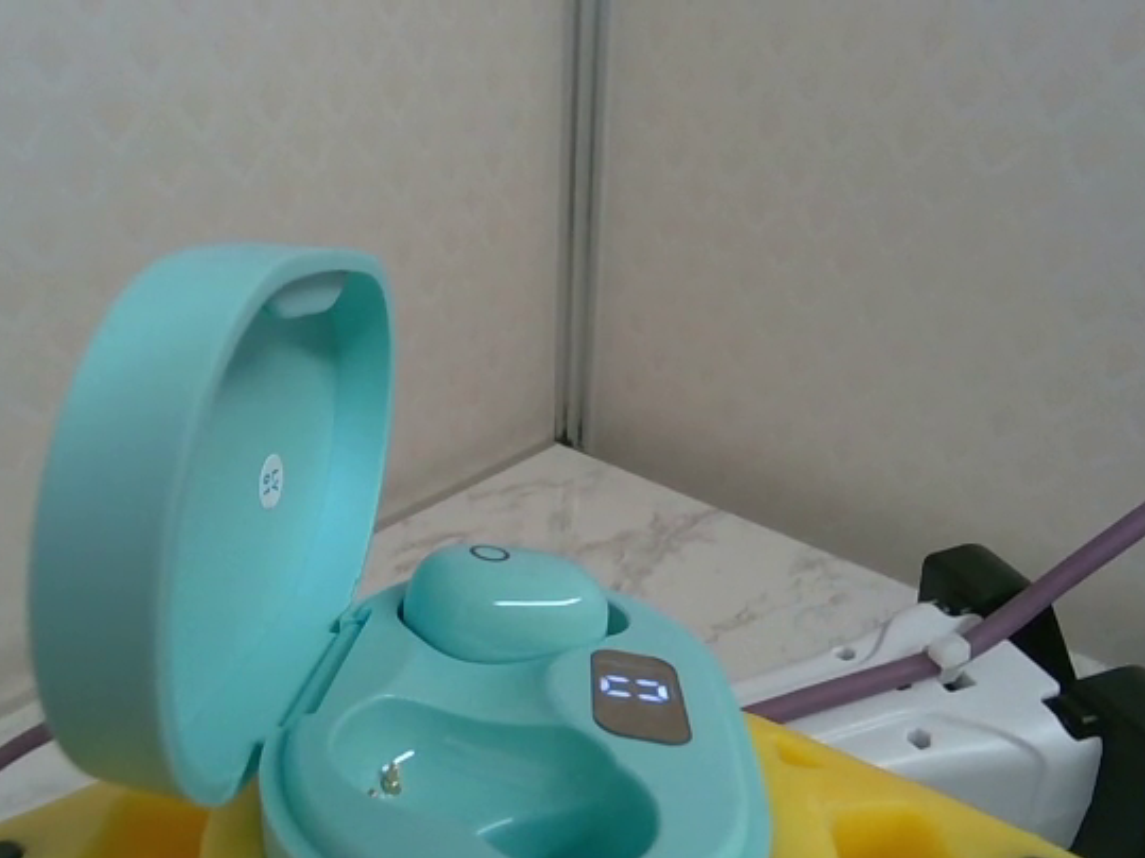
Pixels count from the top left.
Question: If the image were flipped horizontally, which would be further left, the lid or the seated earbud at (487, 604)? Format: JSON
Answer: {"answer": "the seated earbud"}

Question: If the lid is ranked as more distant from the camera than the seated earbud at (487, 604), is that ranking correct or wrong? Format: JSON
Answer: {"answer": "wrong"}

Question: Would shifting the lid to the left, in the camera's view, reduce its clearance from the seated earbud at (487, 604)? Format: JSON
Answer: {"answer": "no"}

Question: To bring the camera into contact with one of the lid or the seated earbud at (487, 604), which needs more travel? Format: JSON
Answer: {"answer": "the seated earbud"}

